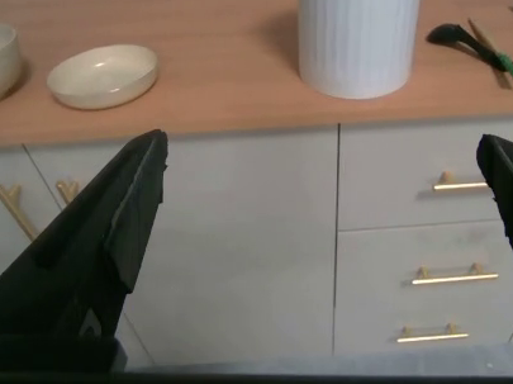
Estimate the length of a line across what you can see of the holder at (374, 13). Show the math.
True size: about 12.8 cm
Edges: (298, 13), (417, 13)
Apparent size = 417 - 298 = 119 px
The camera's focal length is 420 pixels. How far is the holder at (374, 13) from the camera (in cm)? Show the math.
Distance from the camera = focal length * true size / apparent size = 420 * 12.8 / 119 = 45.2 cm
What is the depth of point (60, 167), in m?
0.517
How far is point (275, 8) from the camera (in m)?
0.728
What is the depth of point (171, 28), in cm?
66.9
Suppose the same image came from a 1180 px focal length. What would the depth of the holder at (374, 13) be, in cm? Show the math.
Distance from the camera = focal length * true size / apparent size = 1180 * 12.8 / 119 = 126.9 cm
